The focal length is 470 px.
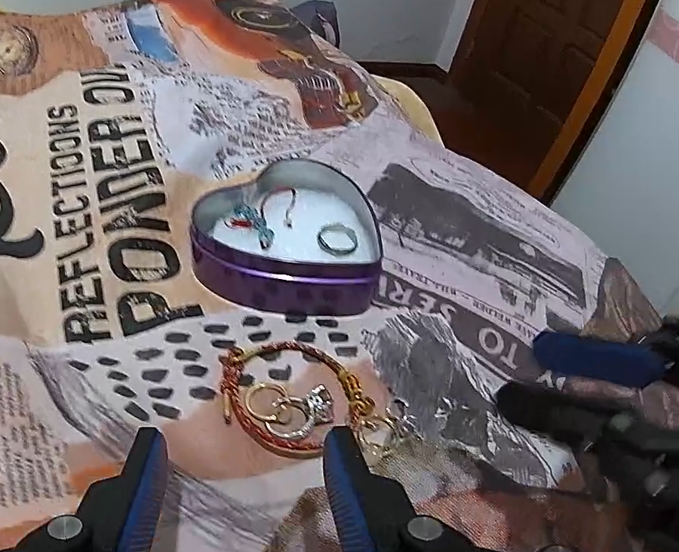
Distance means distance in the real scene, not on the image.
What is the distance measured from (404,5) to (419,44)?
0.27 m

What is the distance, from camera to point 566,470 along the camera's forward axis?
7.72 inches

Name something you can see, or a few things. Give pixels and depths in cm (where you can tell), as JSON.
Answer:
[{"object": "gold chain", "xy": [379, 427]}, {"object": "red-and-gold braided bracelet", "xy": [247, 419]}, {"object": "purple heart-shaped tin", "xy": [284, 283], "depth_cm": 22.4}, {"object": "silver charm", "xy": [316, 404], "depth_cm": 20.1}, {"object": "silver ring", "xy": [337, 238]}]

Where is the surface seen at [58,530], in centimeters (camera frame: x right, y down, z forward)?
(-4.8, 4.5, 6.2)

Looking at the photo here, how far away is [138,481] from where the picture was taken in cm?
8.4

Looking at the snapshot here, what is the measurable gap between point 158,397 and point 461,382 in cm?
14.7

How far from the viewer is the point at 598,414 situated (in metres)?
0.18

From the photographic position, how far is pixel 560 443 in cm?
20.7

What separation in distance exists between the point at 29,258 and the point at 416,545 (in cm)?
23.6

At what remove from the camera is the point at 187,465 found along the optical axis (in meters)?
0.15

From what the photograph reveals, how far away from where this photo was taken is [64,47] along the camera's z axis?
1.487 ft

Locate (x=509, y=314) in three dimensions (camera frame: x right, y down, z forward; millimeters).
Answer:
(101, 21, 262)

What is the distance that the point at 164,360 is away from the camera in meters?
0.20

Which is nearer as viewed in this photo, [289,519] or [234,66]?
[289,519]

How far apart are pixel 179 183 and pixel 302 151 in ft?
0.35

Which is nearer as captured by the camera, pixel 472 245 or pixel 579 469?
pixel 579 469

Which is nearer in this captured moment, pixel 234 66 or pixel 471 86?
pixel 234 66

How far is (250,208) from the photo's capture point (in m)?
0.26
